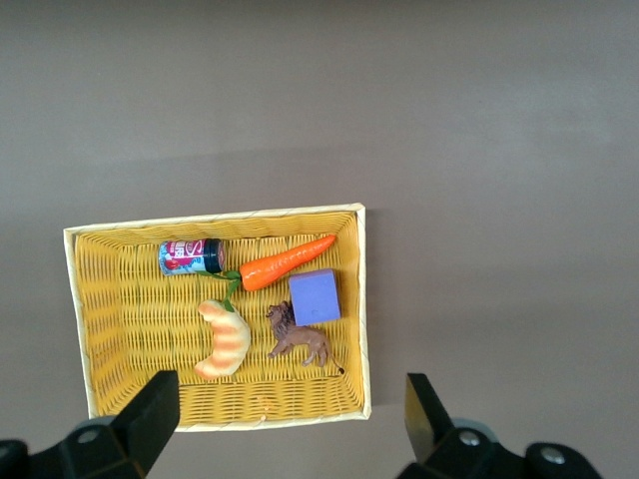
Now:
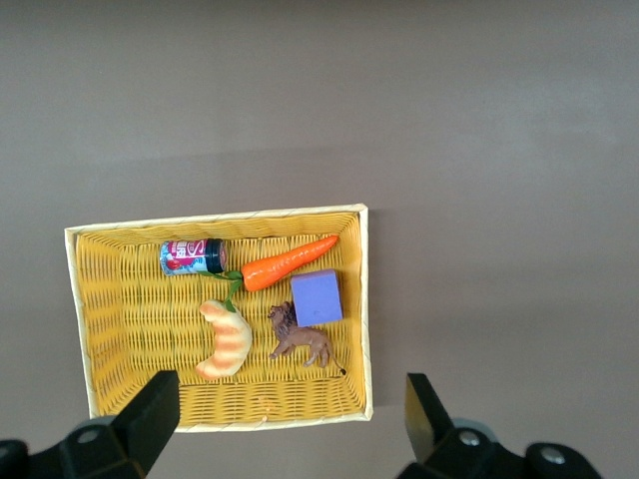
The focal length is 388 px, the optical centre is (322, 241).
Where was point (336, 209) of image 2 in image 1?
[334, 208]
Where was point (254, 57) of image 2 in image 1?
[251, 58]
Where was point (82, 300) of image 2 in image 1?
[81, 301]
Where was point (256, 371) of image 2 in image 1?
[254, 371]
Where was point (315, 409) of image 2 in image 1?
[313, 408]
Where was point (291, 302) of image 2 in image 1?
[289, 302]
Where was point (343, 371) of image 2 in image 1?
[342, 370]
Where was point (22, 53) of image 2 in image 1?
[21, 55]
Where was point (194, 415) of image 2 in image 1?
[193, 415]
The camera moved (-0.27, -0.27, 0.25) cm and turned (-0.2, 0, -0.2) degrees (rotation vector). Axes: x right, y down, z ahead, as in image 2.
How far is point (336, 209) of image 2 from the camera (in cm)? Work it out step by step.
Match in image 1: (334, 208)
Lens distortion: small
With the camera's turn undone = (334, 208) rotated by (0.2, 0, 0.2) degrees = (334, 207)
Disparity in x = 334 − 336 = -2 px, too small to triangulate
Estimated depth ≈ 49.2 cm
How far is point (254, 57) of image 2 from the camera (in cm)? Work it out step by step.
Match in image 1: (251, 58)
Lens distortion: small
With the camera's turn undone = (251, 58) rotated by (0.2, 0, 0.2) degrees = (252, 56)
Disparity in x = 252 − 254 = -2 px, too small to triangulate
Estimated depth ≈ 53.5 cm
